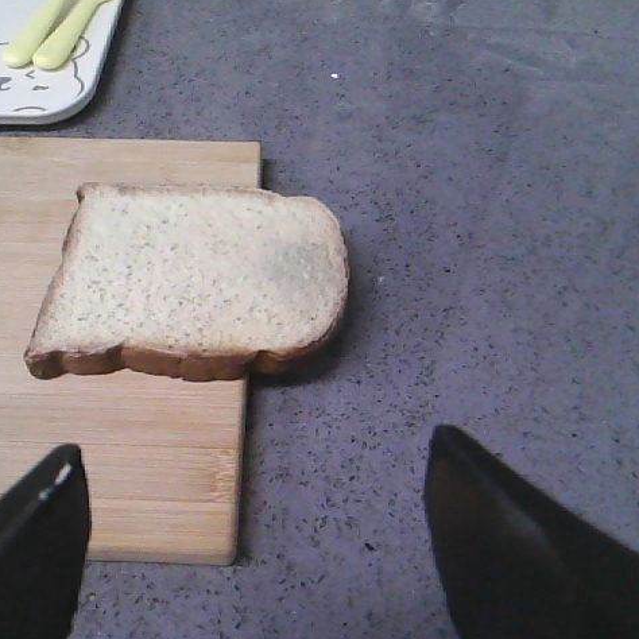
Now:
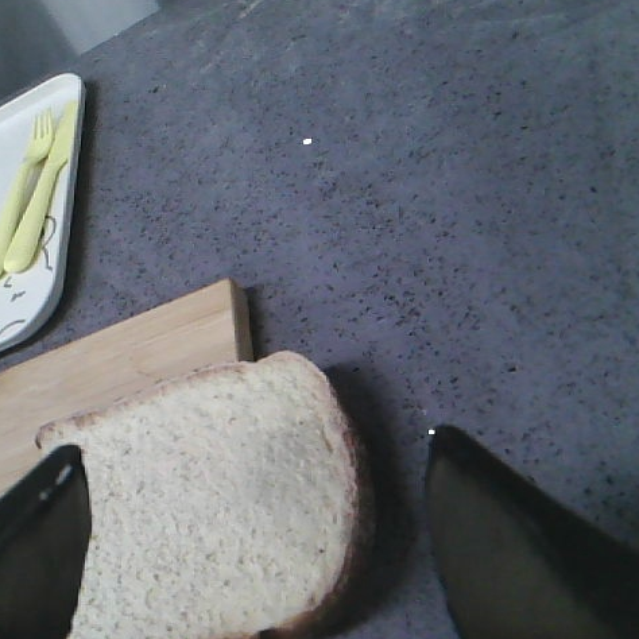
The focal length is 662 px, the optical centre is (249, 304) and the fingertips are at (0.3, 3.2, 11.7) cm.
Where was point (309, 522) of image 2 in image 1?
[307, 301]
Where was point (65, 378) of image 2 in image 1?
[94, 161]
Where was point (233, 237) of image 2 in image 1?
[258, 120]
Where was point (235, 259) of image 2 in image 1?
[256, 135]
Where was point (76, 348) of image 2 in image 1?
[107, 144]
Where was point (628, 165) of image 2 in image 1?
[555, 179]
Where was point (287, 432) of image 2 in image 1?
[301, 246]
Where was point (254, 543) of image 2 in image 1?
[263, 302]
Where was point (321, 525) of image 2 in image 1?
[315, 304]
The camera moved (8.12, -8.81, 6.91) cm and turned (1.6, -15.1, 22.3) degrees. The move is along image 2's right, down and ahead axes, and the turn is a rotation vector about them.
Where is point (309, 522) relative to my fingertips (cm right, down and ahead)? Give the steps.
In image 1: (307, 301)
Lens distortion: small
Corrected for the turn = (307, 301) rotated by (-1.6, 15.1, -22.3) degrees = (484, 261)
Disparity in y = 261 − 522 = -261 px
Pixels from centre = 261 − 304 = -43 px
Depth = (focal length × move down − pixels from centre × move ahead) ÷ disparity = (662 × (-8.81) − (-43) × 6.91) ÷ (-261) = (-5832.22 − (-297.13)) ÷ (-261) = -5535.09 ÷ (-261) = 21.2 cm
Right of the camera = (x − centre x) × depth ÷ focal length = (309 − 249) × 21.2 ÷ 662 = 1.9 cm
Down from the camera = (y − centre y) × depth ÷ focal length = (522 − 304) × 21.2 ÷ 662 = 7.0 cm
Offset = (right, down, depth) − fingertips = (1.9, 7.0, 21.2) − (0.3, 3.2, 11.7) = (1.6, 3.8, 9.5) cm
Between the fingers? no
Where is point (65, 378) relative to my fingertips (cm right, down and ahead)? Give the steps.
In image 1: (94, 161)
Lens distortion: small
Corrected for the turn = (94, 161) rotated by (-1.6, 15.1, -22.3) degrees = (230, 218)
Disparity in x = 230 − 65 = 165 px
Pixels from centre = 230 − 249 = -19 px
Depth = (focal length × move right − pixels from centre × move ahead) ÷ disparity = (662 × 8.12 − (-19) × 6.91) ÷ 165 = (5375.44 − (-131.29)) ÷ 165 = 5506.73 ÷ 165 = 33.4 cm
Right of the camera = (x − centre x) × depth ÷ focal length = (65 − 249) × 33.4 ÷ 662 = -9.3 cm
Down from the camera = (y − centre y) × depth ÷ focal length = (378 − 304) × 33.4 ÷ 662 = 3.7 cm
Offset = (right, down, depth) − fingertips = (-9.3, 3.7, 33.4) − (0.3, 3.2, 11.7) = (-9.6, 0.5, 21.7) cm
Between the fingers? no
